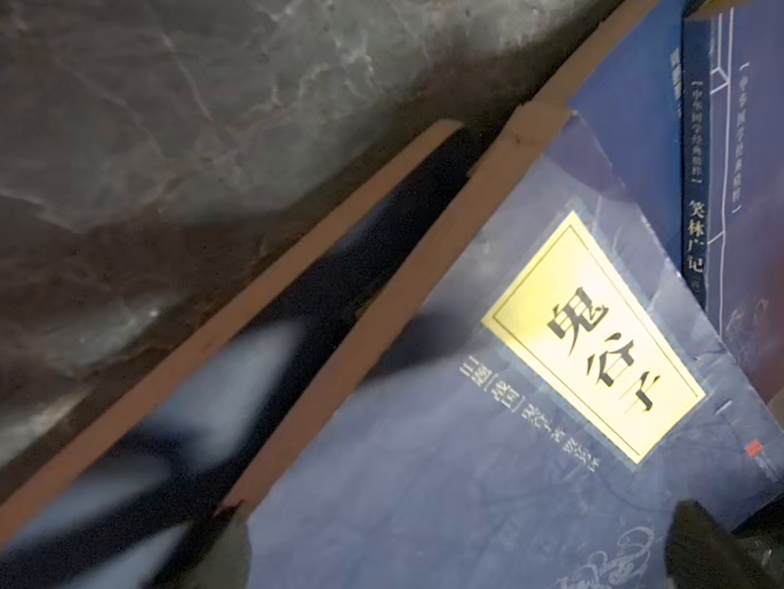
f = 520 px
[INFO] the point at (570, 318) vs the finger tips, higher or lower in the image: higher
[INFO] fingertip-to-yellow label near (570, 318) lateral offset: 0.026 metres right
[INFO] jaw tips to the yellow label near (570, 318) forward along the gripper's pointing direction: 0.041 metres
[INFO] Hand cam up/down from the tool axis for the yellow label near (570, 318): up
